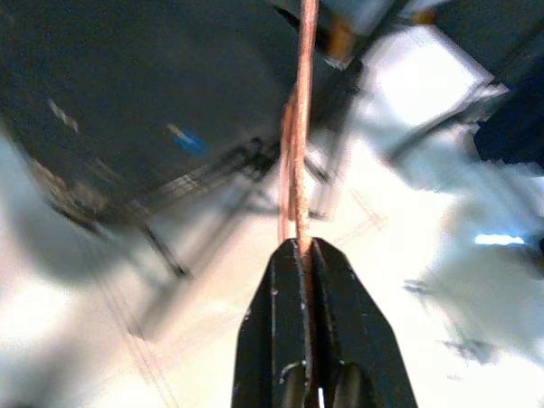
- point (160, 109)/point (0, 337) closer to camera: point (160, 109)
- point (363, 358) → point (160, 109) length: 0.396m
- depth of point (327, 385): 0.068m
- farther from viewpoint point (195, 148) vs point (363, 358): point (195, 148)
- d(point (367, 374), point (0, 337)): 0.742m
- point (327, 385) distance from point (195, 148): 0.358m
